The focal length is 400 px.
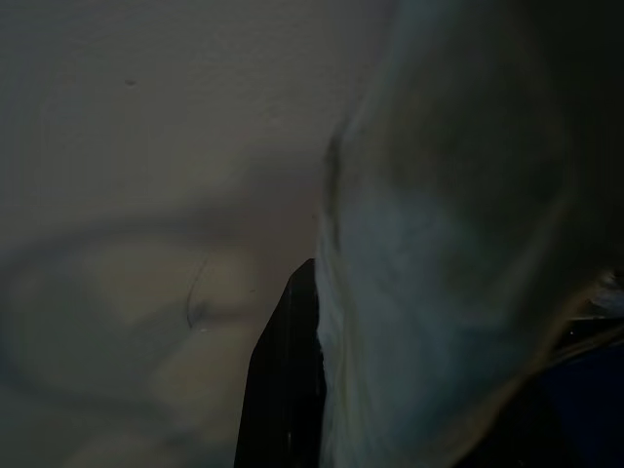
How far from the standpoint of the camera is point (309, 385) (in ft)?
0.23

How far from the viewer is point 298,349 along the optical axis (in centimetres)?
7.1

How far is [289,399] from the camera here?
0.220 feet

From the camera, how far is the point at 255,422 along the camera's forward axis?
6.9 cm

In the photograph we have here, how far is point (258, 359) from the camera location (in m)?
0.07

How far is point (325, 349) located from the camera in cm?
7.4
